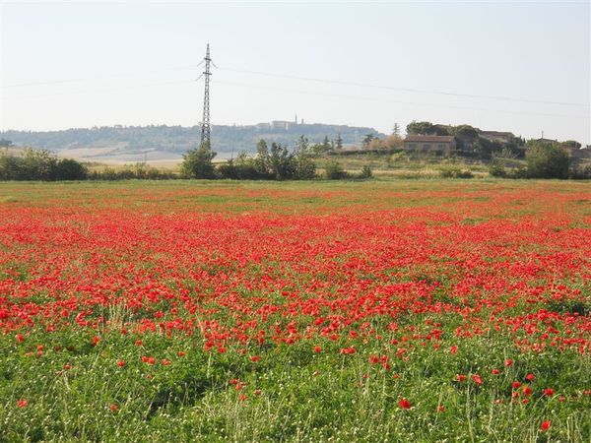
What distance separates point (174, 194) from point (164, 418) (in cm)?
4305

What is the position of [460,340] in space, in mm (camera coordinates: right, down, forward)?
(2866, 2062, 9508)

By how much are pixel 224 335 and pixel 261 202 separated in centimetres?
3321

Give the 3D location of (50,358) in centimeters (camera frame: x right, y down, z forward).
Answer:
(-371, 208, 829)

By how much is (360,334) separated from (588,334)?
4337 mm

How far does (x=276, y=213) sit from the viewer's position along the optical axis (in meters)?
33.1

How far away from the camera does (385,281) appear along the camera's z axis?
14445 mm

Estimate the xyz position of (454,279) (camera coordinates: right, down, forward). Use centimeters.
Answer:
(428, 155, 1472)

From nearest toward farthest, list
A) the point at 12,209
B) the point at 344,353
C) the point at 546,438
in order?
the point at 546,438, the point at 344,353, the point at 12,209

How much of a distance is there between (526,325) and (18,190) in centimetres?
5169

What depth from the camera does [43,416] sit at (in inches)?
262

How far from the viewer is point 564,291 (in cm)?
1265

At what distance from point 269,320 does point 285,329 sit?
0.57 m

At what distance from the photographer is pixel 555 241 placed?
21.8 meters

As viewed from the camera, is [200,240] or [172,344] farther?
[200,240]

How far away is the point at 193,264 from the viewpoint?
52.4ft

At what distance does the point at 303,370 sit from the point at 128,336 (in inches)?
129

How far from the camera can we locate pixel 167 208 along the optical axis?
35.9m

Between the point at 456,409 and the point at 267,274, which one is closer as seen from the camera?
the point at 456,409

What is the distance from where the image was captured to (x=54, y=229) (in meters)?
23.2

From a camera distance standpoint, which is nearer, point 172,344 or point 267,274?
point 172,344

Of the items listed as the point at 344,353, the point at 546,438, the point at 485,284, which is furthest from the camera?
the point at 485,284

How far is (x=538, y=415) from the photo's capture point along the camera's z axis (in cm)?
692
